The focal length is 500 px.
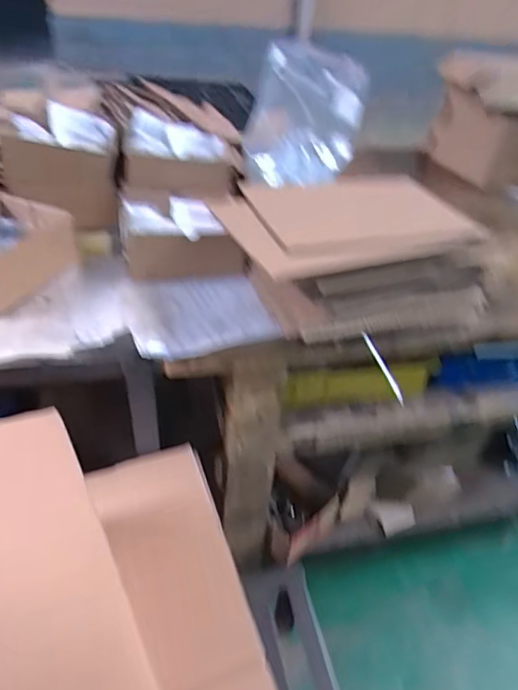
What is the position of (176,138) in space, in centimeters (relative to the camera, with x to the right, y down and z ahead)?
(-15.5, -38.9, 94.5)

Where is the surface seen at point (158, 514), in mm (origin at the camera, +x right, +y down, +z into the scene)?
(-145, 246, 726)

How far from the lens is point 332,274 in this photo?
0.654 m

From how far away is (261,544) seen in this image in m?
1.009

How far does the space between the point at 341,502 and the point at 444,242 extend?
1.986 ft

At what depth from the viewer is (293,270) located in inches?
24.61

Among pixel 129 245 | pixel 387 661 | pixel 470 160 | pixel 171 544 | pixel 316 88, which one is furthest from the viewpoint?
pixel 470 160

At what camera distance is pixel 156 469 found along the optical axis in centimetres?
77.8

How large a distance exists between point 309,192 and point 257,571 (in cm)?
72.8

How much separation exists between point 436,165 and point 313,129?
0.623 metres

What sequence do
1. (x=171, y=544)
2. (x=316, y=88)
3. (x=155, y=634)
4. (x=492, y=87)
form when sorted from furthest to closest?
(x=492, y=87) > (x=316, y=88) > (x=171, y=544) > (x=155, y=634)

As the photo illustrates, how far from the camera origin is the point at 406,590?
3.867 ft

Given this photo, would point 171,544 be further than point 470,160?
No

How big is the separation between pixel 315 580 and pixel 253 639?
60.6 centimetres

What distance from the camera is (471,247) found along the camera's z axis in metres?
0.746

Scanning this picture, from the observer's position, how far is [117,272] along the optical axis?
0.824 metres

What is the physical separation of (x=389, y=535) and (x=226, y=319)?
0.685 metres

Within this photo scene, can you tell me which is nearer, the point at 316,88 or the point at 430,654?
the point at 316,88

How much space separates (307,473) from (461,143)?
3.175ft

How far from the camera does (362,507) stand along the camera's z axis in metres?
1.114

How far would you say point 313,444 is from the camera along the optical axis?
0.881 m

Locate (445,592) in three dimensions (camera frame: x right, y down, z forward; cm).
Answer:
(43.9, 58.3, 118.0)

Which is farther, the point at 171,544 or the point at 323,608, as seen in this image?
the point at 323,608
